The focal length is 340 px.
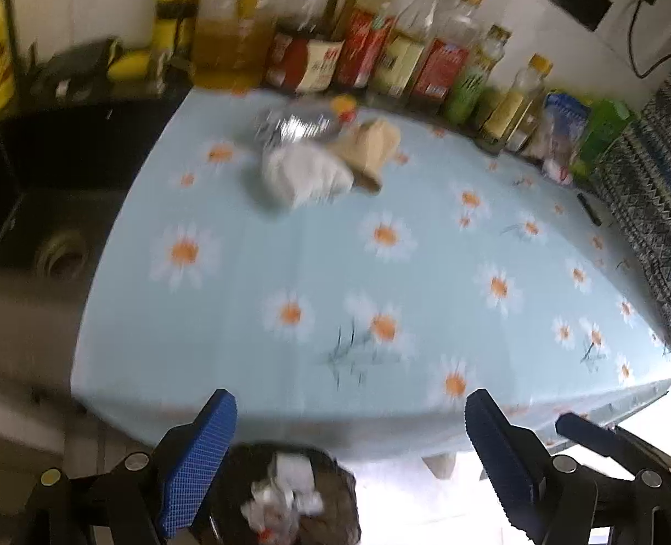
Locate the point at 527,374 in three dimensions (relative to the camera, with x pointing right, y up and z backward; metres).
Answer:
(0.183, -0.095, -0.276)

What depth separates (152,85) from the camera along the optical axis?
0.40 metres

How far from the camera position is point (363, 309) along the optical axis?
0.27m

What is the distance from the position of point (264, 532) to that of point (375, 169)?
0.59 m

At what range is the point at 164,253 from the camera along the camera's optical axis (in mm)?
255

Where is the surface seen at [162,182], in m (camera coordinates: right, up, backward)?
(-0.170, 0.091, -0.296)

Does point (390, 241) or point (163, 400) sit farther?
point (390, 241)

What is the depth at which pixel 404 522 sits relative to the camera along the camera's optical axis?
897 millimetres

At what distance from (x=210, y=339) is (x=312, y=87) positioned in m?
0.38

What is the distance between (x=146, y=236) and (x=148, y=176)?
8.1 cm

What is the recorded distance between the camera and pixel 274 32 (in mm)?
382

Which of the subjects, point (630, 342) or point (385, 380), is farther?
point (630, 342)

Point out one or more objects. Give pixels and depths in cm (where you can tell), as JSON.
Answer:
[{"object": "black-lined trash bin", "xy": [297, 521], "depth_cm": 48.2}, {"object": "table", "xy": [297, 268], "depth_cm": 27.8}, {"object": "crushed clear plastic bottle", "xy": [297, 126]}, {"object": "tan paper bag", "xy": [368, 145], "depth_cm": 32.5}, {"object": "white crumpled tissue", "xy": [305, 175], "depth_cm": 28.3}, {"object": "black sink", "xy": [23, 197]}]

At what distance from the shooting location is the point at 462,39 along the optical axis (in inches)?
15.99

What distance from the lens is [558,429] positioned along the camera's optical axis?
176 millimetres

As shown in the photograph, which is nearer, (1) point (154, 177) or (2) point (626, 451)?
(2) point (626, 451)

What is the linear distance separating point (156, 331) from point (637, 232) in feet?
2.78

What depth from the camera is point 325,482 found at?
0.49m
